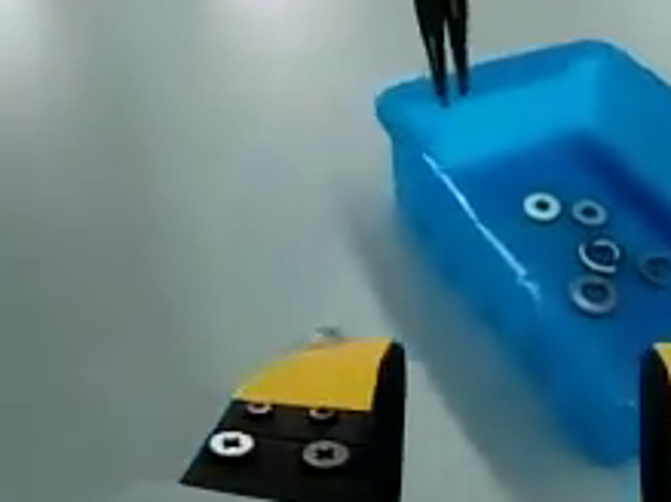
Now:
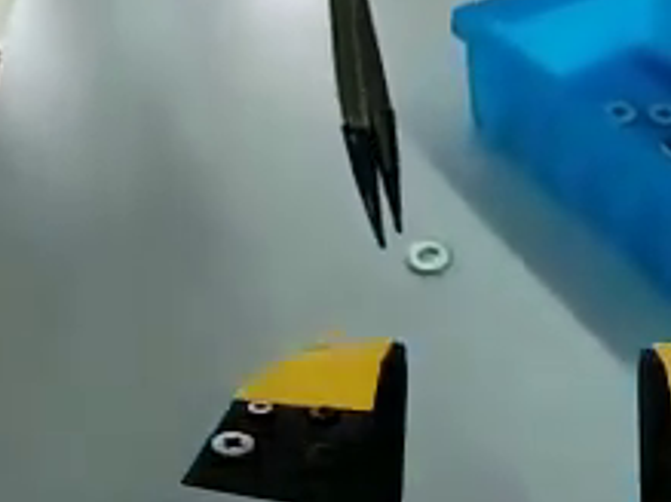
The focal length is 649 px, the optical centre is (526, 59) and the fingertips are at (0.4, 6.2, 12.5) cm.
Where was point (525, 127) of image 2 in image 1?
[438, 220]
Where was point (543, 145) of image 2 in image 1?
[452, 245]
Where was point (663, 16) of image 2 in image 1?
[605, 104]
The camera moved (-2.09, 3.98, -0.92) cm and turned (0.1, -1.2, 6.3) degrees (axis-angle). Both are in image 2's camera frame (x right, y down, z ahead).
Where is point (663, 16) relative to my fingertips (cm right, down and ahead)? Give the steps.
Same point in image 1: (605, 104)
Lens distortion: small
Without the rotation = (605, 104) rotated by (-0.1, 1.2, -6.3) degrees = (623, 96)
Disparity in y = 96 − 16 = 80 px
Pixels from centre = 96 − 59 = 37 px
Depth = (focal length × move down − pixels from centre × move ahead) ÷ disparity = (649 × 3.98 − 37 × (-0.92)) ÷ 80 = (2583.02 − (-34.04)) ÷ 80 = 2617.06 ÷ 80 = 32.7 cm
Right of the camera = (x − centre x) × depth ÷ focal length = (663 − 526) × 32.7 ÷ 649 = 6.9 cm
Down from the camera = (y − centre y) × depth ÷ focal length = (16 − 59) × 32.7 ÷ 649 = -2.2 cm
From the fingertips = (right, down, depth) − fingertips = (6.9, -2.2, 32.7) − (0.4, 6.2, 12.5) = (6.5, -8.4, 20.2) cm
Would closing now pinch that exact spot? no
